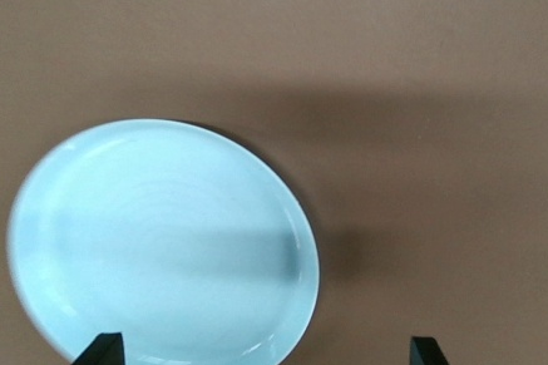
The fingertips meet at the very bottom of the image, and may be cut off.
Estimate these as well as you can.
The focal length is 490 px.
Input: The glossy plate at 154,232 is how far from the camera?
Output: Approx. 0.291 m
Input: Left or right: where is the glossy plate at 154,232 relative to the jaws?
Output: Left
